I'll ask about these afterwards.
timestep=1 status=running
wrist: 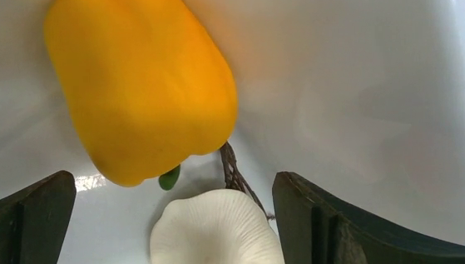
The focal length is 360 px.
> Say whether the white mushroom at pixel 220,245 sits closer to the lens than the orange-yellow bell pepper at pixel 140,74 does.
no
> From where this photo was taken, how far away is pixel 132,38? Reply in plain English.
That's 13.6 centimetres.
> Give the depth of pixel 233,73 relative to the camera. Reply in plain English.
I'd estimate 17.0 centimetres.
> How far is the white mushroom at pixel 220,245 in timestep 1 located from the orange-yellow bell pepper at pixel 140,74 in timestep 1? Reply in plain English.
The distance is about 10.3 centimetres.
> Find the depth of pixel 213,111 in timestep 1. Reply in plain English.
15.3 centimetres.
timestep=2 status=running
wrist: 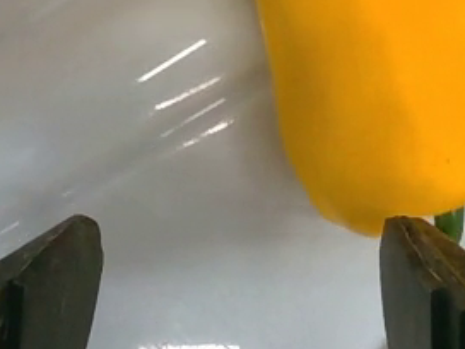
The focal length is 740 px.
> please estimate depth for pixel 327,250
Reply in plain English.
Somewhere near 21.7 centimetres.
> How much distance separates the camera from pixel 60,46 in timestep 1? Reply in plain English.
14.0 centimetres or so.
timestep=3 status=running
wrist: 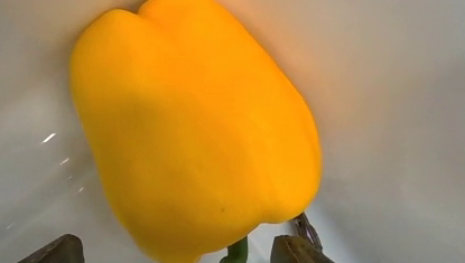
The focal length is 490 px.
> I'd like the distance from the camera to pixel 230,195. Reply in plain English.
Its depth is about 14.5 centimetres.
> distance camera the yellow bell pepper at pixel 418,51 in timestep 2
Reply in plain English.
16.0 centimetres, roughly.
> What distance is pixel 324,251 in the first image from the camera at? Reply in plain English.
The depth is 9.8 centimetres.
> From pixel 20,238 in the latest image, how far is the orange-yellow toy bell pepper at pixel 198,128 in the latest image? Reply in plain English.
Roughly 8.2 centimetres in a straight line.
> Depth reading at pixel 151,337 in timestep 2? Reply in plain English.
Around 21.0 centimetres.
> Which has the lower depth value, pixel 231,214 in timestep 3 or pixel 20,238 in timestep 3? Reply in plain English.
Pixel 231,214 in timestep 3 is in front.
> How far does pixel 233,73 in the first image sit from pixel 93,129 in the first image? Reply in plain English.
Around 6.8 centimetres, point to point.
